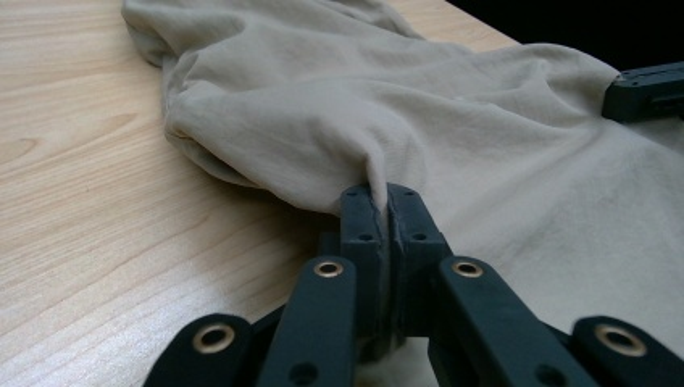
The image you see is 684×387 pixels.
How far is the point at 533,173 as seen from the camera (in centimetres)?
17.0

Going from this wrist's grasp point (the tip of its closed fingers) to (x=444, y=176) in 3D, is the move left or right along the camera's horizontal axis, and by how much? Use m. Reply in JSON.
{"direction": "right", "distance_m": 0.038}

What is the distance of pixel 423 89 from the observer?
199 millimetres

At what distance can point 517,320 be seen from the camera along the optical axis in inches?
2.26

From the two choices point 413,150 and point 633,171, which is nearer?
point 413,150

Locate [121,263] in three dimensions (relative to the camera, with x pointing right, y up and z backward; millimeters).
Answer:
(-99, -31, -157)

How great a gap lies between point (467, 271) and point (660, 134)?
0.670 ft

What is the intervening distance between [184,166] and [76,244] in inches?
2.57

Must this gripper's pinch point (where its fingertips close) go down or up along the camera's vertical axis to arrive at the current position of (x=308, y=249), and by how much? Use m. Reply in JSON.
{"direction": "down", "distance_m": 0.021}

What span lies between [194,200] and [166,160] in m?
0.034

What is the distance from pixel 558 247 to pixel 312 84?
0.440ft

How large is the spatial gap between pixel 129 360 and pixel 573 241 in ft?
0.630

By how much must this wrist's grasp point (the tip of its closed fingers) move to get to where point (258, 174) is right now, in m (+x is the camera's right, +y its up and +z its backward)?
(-0.042, 0.015, -0.024)

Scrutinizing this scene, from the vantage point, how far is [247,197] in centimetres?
19.7

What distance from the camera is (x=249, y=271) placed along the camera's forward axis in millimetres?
168

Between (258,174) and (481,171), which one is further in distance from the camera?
(481,171)

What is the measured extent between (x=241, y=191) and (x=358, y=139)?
0.331ft

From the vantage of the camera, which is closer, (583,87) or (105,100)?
(583,87)

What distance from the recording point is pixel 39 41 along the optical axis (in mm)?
246

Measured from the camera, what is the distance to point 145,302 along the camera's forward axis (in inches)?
5.84

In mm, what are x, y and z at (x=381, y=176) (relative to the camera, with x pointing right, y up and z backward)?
(13, 6, -113)

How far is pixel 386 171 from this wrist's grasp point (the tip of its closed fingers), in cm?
2.2

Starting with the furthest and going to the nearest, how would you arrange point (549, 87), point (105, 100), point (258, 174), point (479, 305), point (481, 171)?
point (105, 100) > point (549, 87) > point (481, 171) > point (258, 174) > point (479, 305)

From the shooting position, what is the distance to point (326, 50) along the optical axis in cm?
21.6

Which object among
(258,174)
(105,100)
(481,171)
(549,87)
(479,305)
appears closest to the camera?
(479,305)

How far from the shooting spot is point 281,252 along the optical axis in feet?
0.587

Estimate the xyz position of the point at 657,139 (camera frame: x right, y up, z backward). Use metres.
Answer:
(0.177, 0.031, -0.196)
